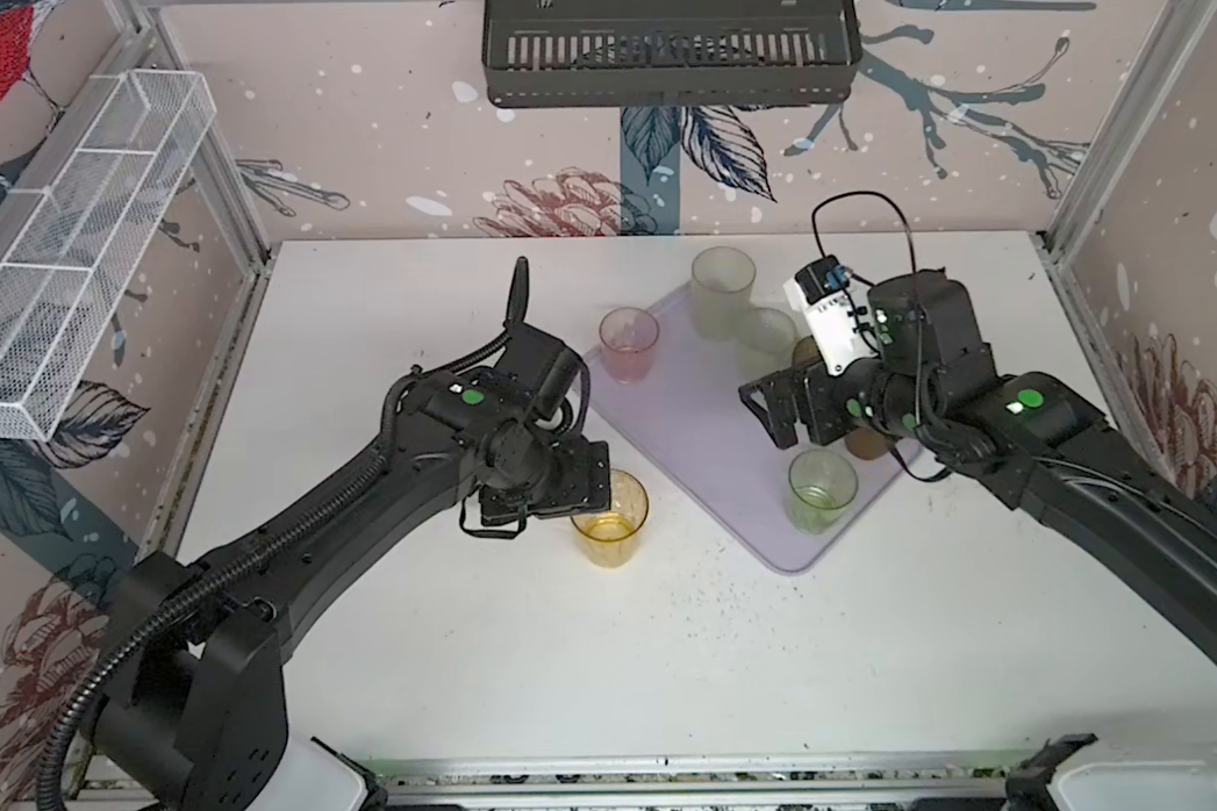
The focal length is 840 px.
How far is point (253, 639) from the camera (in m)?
0.422
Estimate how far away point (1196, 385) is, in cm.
97.3
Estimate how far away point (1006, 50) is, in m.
1.041
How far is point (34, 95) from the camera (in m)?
0.833
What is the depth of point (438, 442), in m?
0.569
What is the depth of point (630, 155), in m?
1.159
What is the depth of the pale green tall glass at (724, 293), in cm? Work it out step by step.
Endpoints: (724, 244), (724, 342)
Real size ≈ 12.8 cm
Size in pixels = 342 - 244 = 98 px
Depth = focal length · real size / size in pixels = 840 · 12.8 / 98 = 109.7 cm
